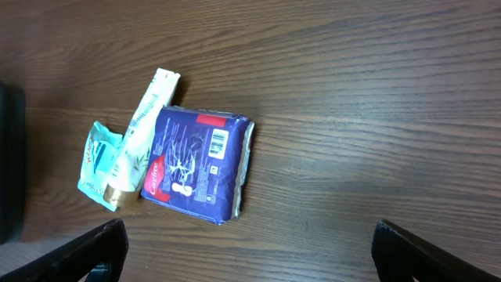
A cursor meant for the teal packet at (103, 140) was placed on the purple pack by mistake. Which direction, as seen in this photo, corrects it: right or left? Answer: Left.
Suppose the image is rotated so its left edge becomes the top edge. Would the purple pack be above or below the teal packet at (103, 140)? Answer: Below.
